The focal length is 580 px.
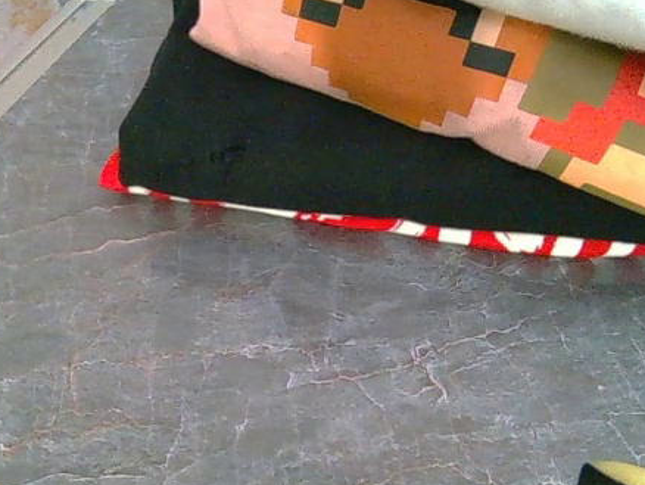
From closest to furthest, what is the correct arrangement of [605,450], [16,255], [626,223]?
[605,450], [626,223], [16,255]

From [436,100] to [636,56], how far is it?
0.054m

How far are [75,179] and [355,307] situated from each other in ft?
0.457

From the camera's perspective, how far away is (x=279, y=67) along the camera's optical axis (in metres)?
0.207

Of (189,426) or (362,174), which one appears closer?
(189,426)

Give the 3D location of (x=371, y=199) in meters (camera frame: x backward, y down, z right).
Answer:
(-0.202, -0.014, 0.017)

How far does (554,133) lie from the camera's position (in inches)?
6.82

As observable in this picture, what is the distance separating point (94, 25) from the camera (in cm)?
34.9

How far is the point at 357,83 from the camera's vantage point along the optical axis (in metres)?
0.195

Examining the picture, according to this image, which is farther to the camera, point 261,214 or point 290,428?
point 261,214

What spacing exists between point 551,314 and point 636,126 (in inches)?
2.73

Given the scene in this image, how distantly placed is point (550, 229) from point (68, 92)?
24.3 cm

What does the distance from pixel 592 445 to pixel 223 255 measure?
13.9cm

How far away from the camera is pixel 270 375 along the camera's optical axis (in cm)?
18.6

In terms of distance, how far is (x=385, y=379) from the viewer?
18.6 centimetres

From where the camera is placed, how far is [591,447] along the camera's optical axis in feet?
0.564

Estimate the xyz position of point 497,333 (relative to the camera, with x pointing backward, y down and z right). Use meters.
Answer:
(-0.199, 0.031, 0.059)

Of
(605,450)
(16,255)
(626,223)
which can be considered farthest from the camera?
(16,255)

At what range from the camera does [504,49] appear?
172 millimetres

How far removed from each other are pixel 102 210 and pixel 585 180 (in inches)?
7.10

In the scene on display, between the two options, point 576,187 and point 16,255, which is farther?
point 16,255

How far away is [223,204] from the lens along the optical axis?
240mm

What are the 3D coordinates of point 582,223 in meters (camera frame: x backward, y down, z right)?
(-0.200, -0.006, 0.086)
